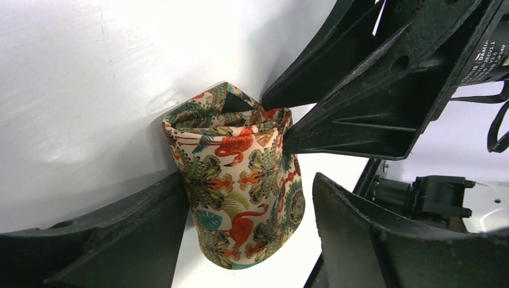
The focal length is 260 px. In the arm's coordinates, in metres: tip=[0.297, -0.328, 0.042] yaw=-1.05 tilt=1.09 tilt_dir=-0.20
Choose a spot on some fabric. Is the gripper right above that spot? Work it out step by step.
Fabric: at (240, 175)
Spot straight below the gripper: (249, 175)
Offset right in the image ≈ -0.026 m
Offset up in the image ≈ 0.008 m
Image right, in the arm's axes = (cos(yaw), sin(yaw)) = (cos(-1.05), sin(-1.05)) = (0.498, -0.867)
Image up, in the arm's axes = (-sin(yaw), cos(yaw)) = (0.867, 0.498)
Move = offset right × image right + offset up × image up = -0.026 × (0.498, -0.867) + 0.008 × (0.867, 0.498) = (-0.006, 0.027) m
Target = tip + move = (0.297, -0.328) + (-0.006, 0.027) = (0.291, -0.301) m
Distance to move = √((-0.006)² + 0.027²) = 0.028 m
Lined up (within 0.02 m)? 0.028 ≥ 0.02, so no
